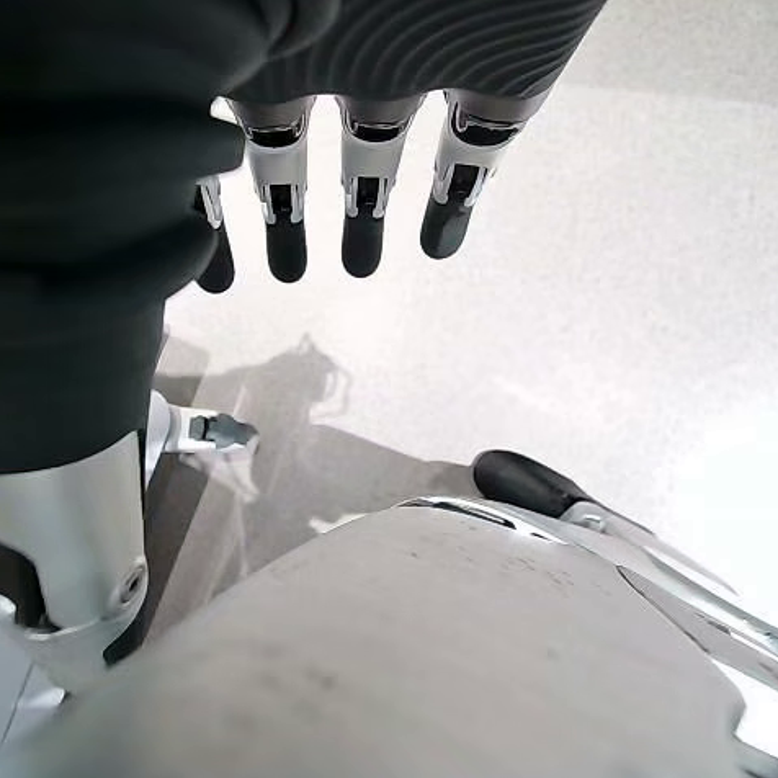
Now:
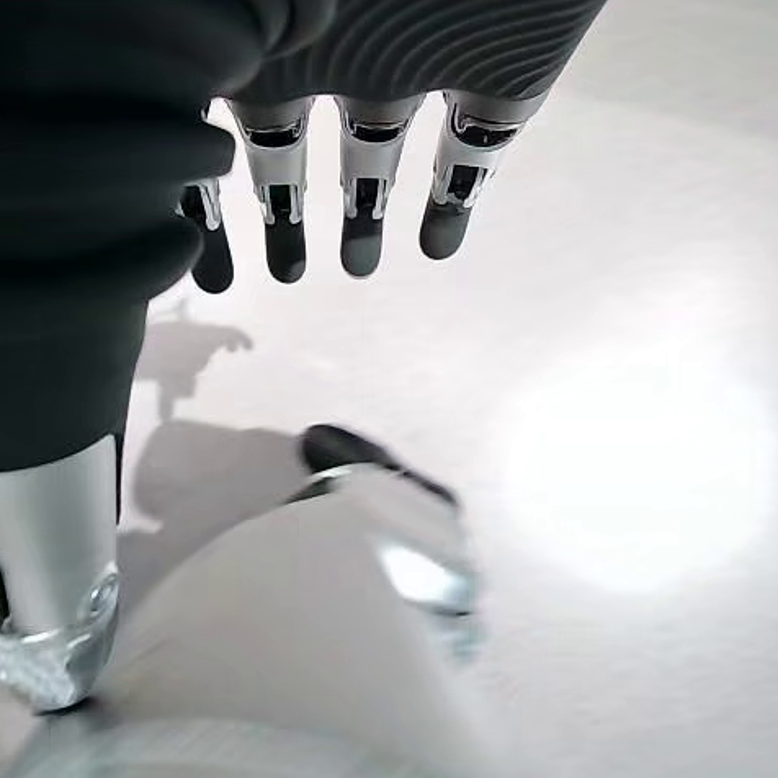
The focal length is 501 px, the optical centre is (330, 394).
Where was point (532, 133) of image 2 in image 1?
[759, 148]
